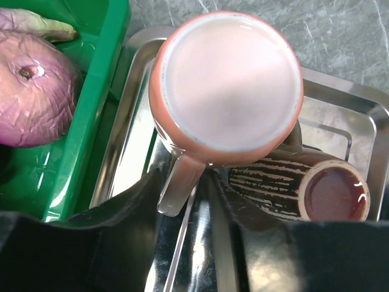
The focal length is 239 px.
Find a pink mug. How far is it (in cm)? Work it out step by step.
Position in the image: (224, 85)
Endpoints: (153, 117), (301, 105)
Span in pixels = sqrt((301 - 153)**2 + (117 - 105)**2) = 148 px
Actual span ~ 7.5 cm
Distance from the camera = focal length * actual span / span in pixels = 239 * 7.5 / 148 = 12.1 cm
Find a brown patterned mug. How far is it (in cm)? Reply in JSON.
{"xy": [303, 188], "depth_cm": 12.0}
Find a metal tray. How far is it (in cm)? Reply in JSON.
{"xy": [130, 152], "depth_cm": 19.8}
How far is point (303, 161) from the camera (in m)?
0.130
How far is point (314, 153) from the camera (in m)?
0.137
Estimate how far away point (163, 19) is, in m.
0.207
